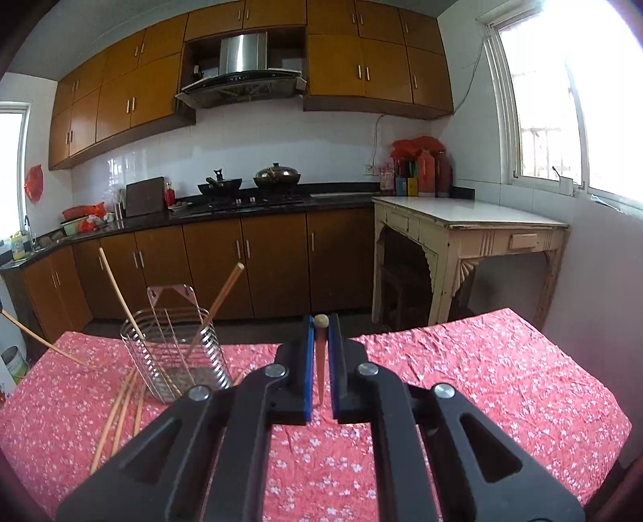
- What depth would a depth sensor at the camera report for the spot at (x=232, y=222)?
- 4.4 ft.
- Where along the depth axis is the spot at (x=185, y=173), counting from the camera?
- 5.6 ft.
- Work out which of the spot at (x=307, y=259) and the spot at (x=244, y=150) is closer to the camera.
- The spot at (x=307, y=259).
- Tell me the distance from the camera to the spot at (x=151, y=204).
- 5.4 ft.
